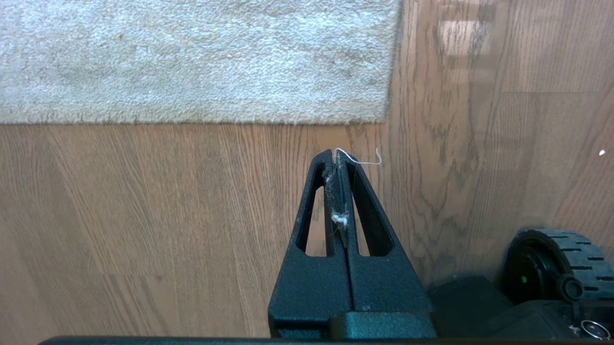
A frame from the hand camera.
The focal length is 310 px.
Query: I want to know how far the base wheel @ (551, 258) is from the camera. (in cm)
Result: 41.4 centimetres
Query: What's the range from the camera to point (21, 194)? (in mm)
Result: 505 millimetres
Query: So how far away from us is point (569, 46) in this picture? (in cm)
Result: 38.2 centimetres
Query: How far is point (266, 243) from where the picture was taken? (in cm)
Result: 52.2 centimetres
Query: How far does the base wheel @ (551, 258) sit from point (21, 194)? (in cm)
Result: 80.8 centimetres
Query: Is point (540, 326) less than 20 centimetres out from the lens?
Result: no
